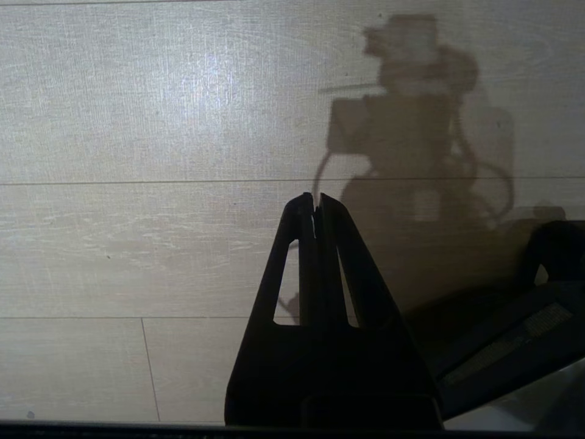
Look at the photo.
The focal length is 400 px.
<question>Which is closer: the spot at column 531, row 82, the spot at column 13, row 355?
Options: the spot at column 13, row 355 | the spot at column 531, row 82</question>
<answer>the spot at column 531, row 82</answer>
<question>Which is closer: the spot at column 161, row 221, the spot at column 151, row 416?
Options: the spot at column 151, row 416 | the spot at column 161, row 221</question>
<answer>the spot at column 161, row 221</answer>
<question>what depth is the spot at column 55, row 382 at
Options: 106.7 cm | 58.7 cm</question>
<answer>58.7 cm</answer>
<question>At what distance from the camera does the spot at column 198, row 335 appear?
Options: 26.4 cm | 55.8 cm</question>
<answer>55.8 cm</answer>
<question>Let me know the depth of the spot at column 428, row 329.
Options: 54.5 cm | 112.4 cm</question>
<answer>54.5 cm</answer>
